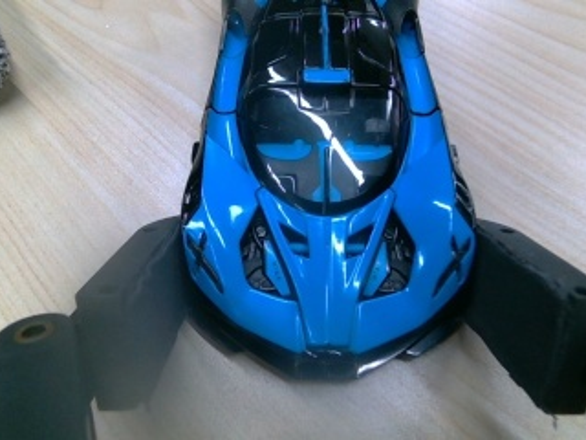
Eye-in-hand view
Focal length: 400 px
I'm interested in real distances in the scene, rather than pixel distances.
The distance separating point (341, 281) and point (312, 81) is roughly 5.0 cm.
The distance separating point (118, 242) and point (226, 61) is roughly 6.0 cm.
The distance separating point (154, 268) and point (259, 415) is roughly 4.4 cm.
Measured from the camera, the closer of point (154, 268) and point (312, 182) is point (154, 268).
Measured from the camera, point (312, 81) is 10.0 cm away.
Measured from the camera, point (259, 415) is 9.0 cm away.
